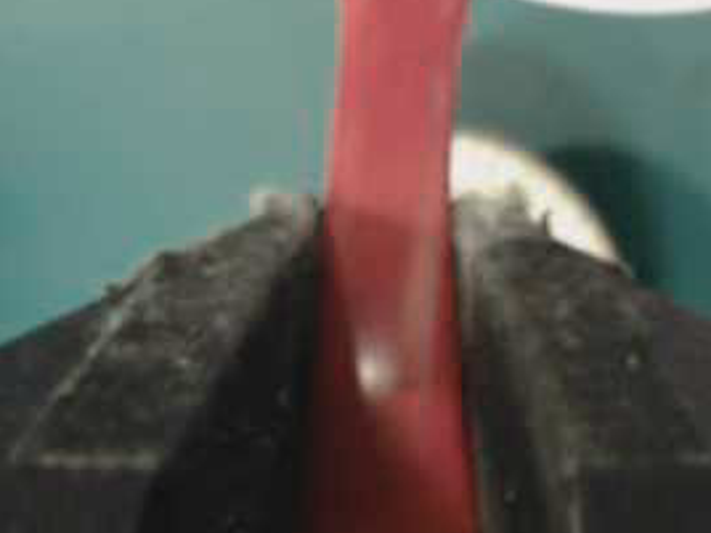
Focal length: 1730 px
How much distance separates the camera from point (200, 173)? In centimeters, please. Digits only. 36.1
Tell me how far into the scene point (179, 210) sits, measured from the camera. In centimeters, please. Digits only. 36.4
Estimate the distance between the camera and point (646, 237). In centimeters, please. Digits only. 31.7
please estimate depth for point (672, 168)
In centimeters, please. Digits only. 31.5
